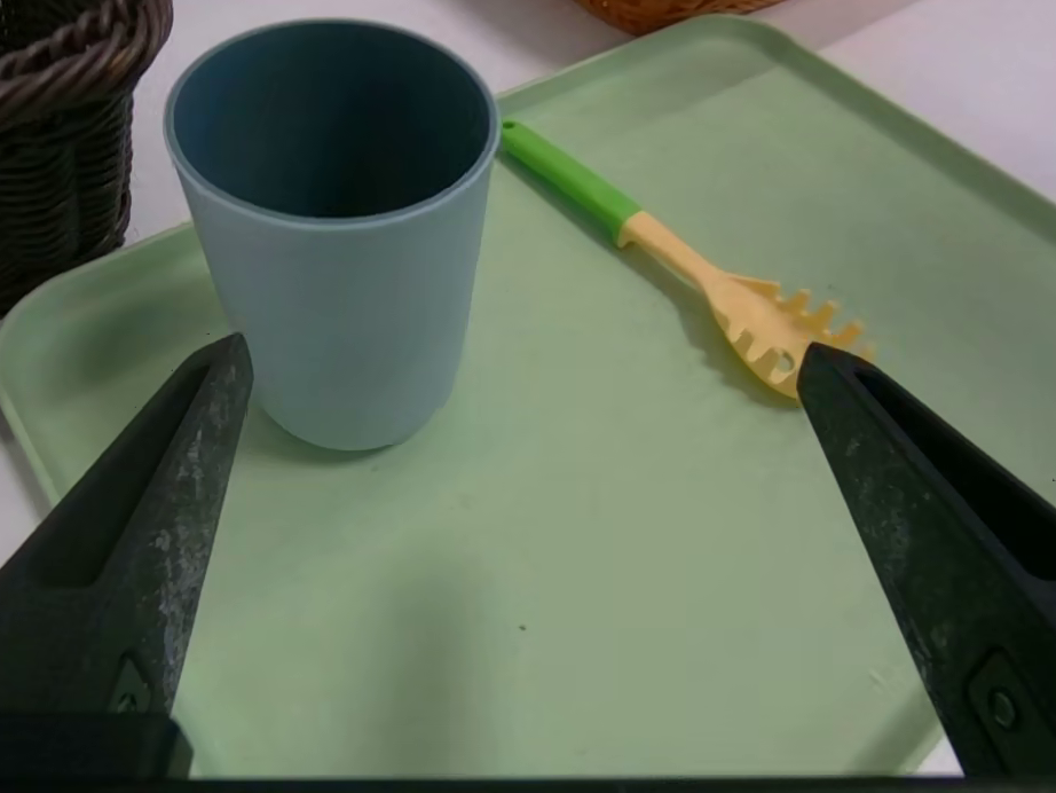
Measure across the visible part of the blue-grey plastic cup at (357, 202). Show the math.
Real size ≈ 10.9 cm
Endpoints: (297, 22), (430, 417)
Size in the image = √((430 - 297)² + (417 - 22)²) = 417 px
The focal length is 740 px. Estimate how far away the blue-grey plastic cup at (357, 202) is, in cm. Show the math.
Distance = focal length · real size / size in the image = 740 · 10.9 / 417 = 19.3 cm
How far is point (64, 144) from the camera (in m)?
0.193
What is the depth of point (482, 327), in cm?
26.2
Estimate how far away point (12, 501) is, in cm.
21.5
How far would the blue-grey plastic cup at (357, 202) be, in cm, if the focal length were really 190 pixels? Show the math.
Distance = focal length · real size / size in the image = 190 · 10.9 / 417 = 5.0 cm
